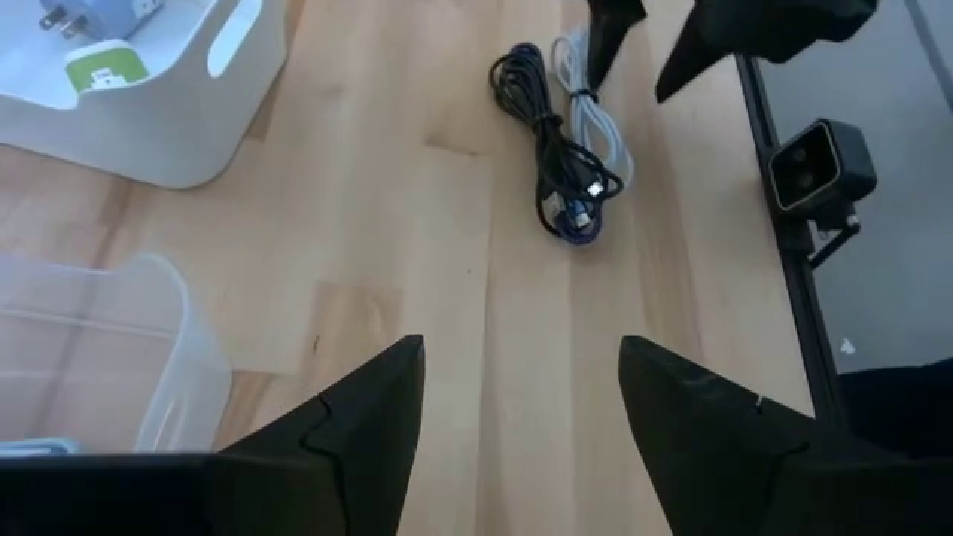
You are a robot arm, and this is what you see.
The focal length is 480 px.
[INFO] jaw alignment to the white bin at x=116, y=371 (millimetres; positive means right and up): -173, -58
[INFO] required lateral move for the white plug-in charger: left
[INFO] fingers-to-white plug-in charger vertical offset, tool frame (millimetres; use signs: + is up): +95
